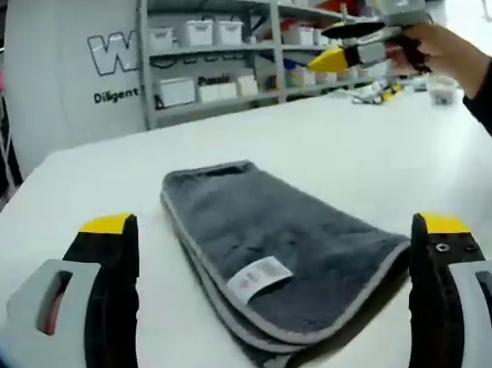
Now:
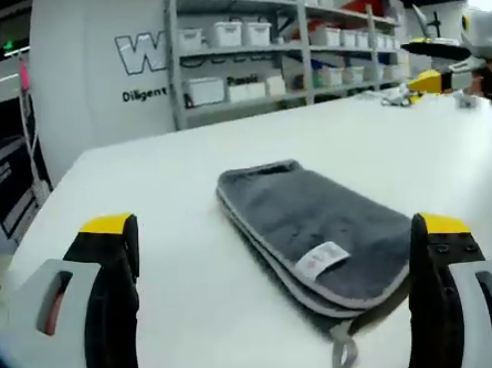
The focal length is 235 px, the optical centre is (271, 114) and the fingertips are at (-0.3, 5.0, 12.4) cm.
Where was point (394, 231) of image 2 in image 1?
[353, 243]
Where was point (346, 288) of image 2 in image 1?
[284, 315]
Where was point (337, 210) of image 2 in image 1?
[287, 218]
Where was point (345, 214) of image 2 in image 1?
[296, 223]
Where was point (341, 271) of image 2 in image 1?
[280, 293]
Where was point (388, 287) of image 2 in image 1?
[340, 317]
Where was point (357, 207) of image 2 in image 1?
[312, 213]
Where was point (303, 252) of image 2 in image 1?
[237, 268]
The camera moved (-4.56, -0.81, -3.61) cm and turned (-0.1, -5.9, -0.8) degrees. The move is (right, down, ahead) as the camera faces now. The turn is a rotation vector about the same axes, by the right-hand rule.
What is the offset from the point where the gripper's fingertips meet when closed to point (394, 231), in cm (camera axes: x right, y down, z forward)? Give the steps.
Same point in image 1: (353, 243)
Lens distortion: too large to triangulate
Depth ≈ 22.0 cm
Right of the camera ≈ 14.2 cm
Down from the camera ≈ 13.5 cm
From the fingertips = (right, down, depth) - fingertips = (14.2, 13.5, 22.0) - (-0.3, 5.0, 12.4) = (14.5, 8.5, 9.6) cm
If I closed now, would that point be between the fingertips? no
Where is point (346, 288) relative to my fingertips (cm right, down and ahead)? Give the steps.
Same point in image 1: (284, 315)
Lens distortion: too large to triangulate
Depth ≈ 15.6 cm
Right of the camera ≈ 6.6 cm
Down from the camera ≈ 15.2 cm
From the fingertips = (right, down, depth) - fingertips = (6.6, 15.2, 15.6) - (-0.3, 5.0, 12.4) = (6.9, 10.2, 3.2) cm
If I closed now, would that point be between the fingertips? no
